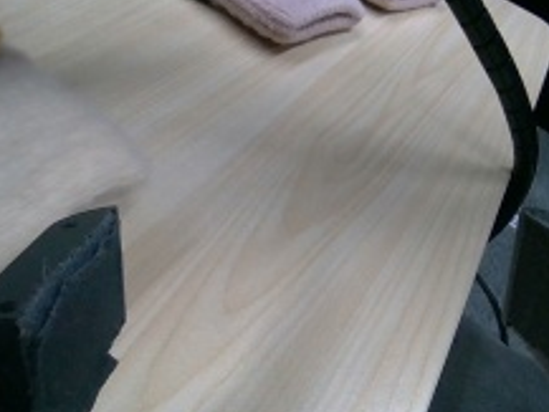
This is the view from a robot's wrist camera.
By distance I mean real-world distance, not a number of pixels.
* **the spot at x=140, y=294–the spot at x=61, y=362 distance:** 9.6 cm
* **depth of the spot at x=411, y=327:** 18.9 cm
* **spatial distance the spot at x=411, y=327 to the spot at x=519, y=319:** 9.6 cm
* **camera range to the spot at x=246, y=281:** 18.1 cm
* **camera-nearest of the spot at x=16, y=322 and the spot at x=519, y=319:** The spot at x=16, y=322
* **the spot at x=375, y=319–the spot at x=246, y=281 distance:** 4.6 cm
* **the spot at x=61, y=362 range from camera:** 7.1 cm
* **depth to the spot at x=375, y=319:** 18.6 cm
